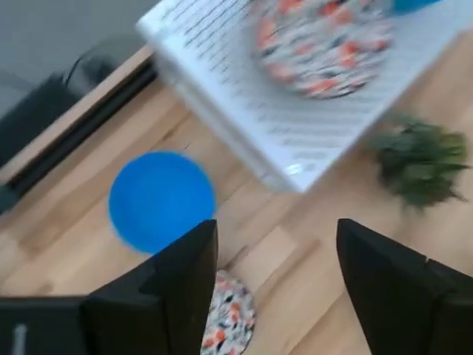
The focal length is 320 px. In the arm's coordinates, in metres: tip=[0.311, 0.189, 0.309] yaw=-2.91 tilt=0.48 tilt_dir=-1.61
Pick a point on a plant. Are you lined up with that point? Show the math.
Plant: pixel (420, 151)
Going straight down, the gripper lands at: (226, 223)
Gap right in the image ≈ 0.223 m
Gap up in the image ≈ 0.083 m
Image right, in the arm's axes = (cos(yaw), sin(yaw)) = (cos(-2.91), sin(-2.91)) = (-0.973, -0.230)
Image up, in the arm's axes = (-sin(yaw), cos(yaw)) = (0.230, -0.973)
Move = gap right × image right + gap up × image up = 0.223 × (-0.973, -0.230) + 0.083 × (0.230, -0.973) = (-0.198, -0.132) m
New position = tip + move = (0.311, 0.189) + (-0.198, -0.132) = (0.113, 0.057) m
Length of the move = √((-0.198)² + (-0.132)²) = 0.238 m
Lined up (within 0.02 m)? 0.238 ≥ 0.02, so no
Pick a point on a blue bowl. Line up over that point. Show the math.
Blue bowl: pixel (162, 198)
Going straight down, the gripper lands at: (226, 223)
Gap right in the image ≈ -0.083 m
Gap up in the image ≈ 0.032 m
Image right, in the arm's axes = (cos(yaw), sin(yaw)) = (cos(-2.91), sin(-2.91)) = (-0.973, -0.230)
Image up, in the arm's axes = (-sin(yaw), cos(yaw)) = (0.230, -0.973)
Move = gap right × image right + gap up × image up = -0.083 × (-0.973, -0.230) + 0.032 × (0.230, -0.973) = (0.088, -0.012) m
New position = tip + move = (0.311, 0.189) + (0.088, -0.012) = (0.399, 0.177) m
Length of the move = √(0.088² + (-0.012)²) = 0.089 m
Already lined up (within 0.02 m)? 0.089 ≥ 0.02, so no
